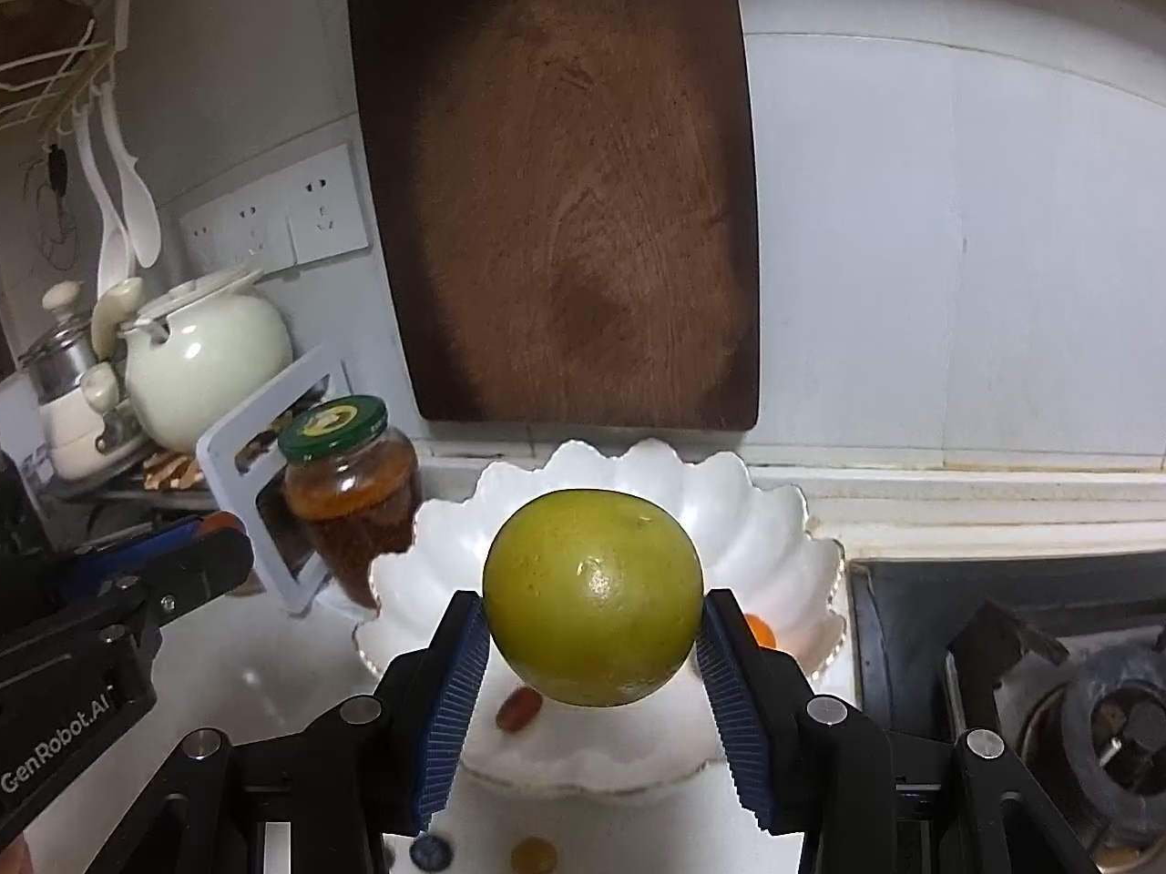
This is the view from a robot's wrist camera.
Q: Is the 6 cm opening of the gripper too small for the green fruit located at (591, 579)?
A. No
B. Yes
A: A.
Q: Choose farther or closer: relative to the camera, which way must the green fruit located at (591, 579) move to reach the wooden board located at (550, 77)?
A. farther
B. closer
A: A.
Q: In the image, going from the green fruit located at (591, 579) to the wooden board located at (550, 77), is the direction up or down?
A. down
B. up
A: B.
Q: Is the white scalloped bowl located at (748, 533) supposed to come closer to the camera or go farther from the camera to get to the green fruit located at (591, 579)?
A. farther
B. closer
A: B.
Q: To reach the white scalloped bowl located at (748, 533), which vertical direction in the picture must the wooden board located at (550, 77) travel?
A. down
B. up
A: A.
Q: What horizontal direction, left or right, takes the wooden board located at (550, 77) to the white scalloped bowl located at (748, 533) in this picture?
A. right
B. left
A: A.
